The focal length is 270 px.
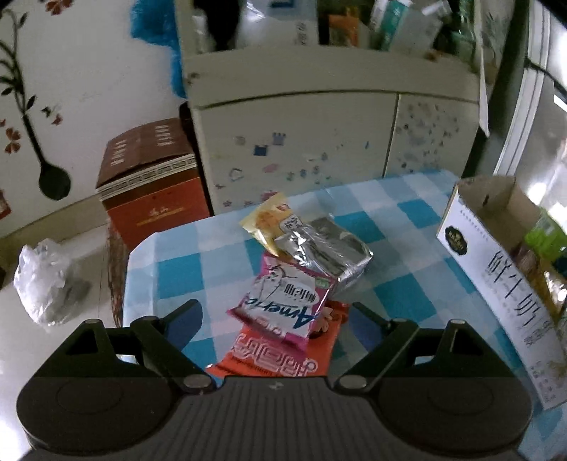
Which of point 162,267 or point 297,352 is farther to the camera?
point 162,267

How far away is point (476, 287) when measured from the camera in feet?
0.78

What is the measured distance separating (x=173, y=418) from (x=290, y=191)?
13.06 inches

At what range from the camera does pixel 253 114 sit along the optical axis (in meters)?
0.26

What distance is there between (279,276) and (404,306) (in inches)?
5.12

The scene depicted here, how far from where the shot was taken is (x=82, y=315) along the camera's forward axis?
53.5 centimetres

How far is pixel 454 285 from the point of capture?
0.24m

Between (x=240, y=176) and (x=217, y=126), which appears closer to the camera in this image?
(x=217, y=126)

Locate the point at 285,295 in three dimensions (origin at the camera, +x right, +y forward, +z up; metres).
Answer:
(0.008, 0.210, -0.042)

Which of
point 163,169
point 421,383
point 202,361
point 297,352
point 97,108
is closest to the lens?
point 421,383

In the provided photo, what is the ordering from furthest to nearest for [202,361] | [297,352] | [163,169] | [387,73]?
1. [163,169]
2. [387,73]
3. [202,361]
4. [297,352]

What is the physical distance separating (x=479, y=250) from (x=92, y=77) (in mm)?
870

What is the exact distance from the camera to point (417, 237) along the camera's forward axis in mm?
299

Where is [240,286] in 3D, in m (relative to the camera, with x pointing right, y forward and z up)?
(-0.036, 0.266, -0.044)

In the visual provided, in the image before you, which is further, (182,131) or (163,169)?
(182,131)

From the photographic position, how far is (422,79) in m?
0.28

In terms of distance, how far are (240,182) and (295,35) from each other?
19.4 cm

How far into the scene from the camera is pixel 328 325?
205 millimetres

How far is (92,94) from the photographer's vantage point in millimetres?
497

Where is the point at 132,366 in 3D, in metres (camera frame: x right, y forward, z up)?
(-0.041, 0.061, -0.035)

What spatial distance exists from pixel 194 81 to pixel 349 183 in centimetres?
26.0

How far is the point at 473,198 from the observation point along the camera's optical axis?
26.6cm

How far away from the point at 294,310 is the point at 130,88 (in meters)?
0.70
